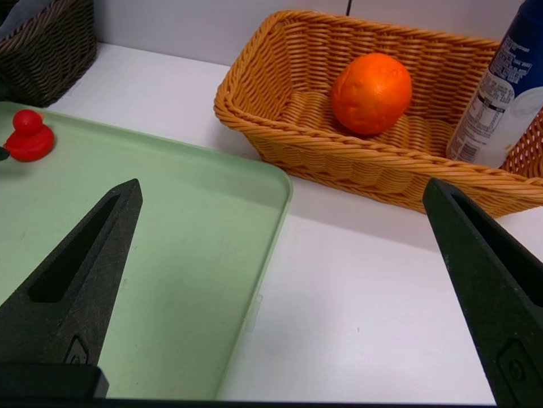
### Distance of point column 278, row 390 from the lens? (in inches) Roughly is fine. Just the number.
10

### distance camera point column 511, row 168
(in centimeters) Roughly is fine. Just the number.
35

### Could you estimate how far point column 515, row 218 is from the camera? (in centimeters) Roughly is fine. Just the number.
35

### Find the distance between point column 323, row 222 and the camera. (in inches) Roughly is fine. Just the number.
13

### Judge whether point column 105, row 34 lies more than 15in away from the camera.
yes

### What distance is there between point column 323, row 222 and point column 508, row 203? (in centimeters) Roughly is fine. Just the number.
14

